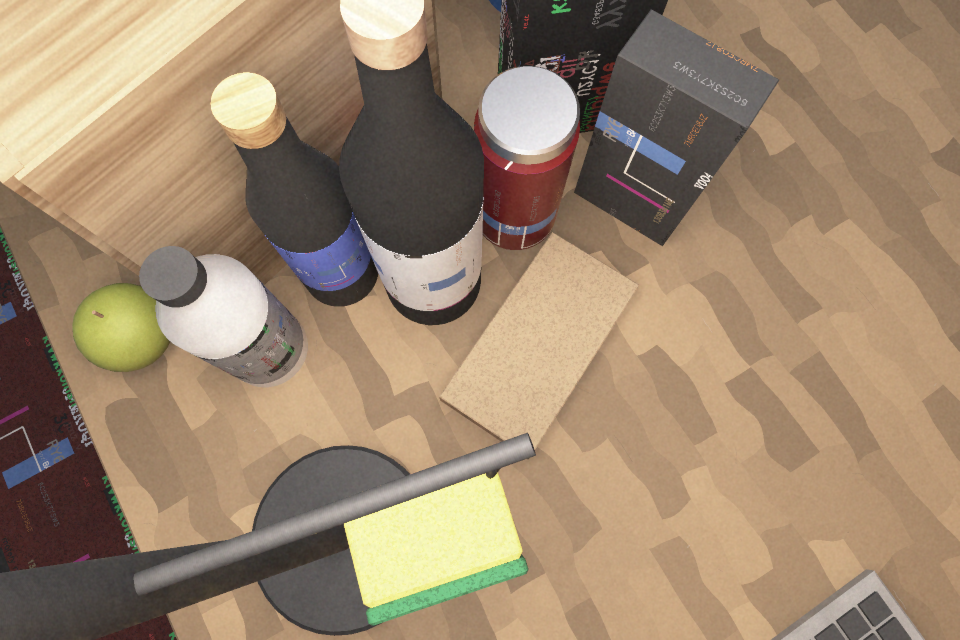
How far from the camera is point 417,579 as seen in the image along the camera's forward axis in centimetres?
24.6

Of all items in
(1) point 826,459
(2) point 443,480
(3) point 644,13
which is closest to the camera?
(2) point 443,480

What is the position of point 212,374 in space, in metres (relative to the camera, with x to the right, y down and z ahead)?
(-0.204, 0.042, 0.505)

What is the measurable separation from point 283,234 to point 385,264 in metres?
0.062

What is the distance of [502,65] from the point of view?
0.536 m

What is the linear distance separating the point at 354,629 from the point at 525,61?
1.321ft

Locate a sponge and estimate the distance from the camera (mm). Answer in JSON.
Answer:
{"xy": [435, 548], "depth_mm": 248}

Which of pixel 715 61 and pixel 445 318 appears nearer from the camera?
pixel 715 61

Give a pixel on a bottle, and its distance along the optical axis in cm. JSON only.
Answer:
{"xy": [295, 193], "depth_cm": 36.1}

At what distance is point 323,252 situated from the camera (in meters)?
0.415

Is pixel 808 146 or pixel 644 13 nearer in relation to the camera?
pixel 644 13

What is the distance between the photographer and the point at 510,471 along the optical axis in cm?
48.7

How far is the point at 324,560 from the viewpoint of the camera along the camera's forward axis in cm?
45.7

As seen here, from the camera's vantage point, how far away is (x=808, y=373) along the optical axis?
1.669ft

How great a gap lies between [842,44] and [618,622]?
1.717 ft

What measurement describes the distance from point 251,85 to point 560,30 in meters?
0.216

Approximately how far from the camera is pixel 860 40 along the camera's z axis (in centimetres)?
59.0

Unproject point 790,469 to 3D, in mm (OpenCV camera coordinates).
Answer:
(229, 110, 489)

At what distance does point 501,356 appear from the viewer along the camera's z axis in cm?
49.0
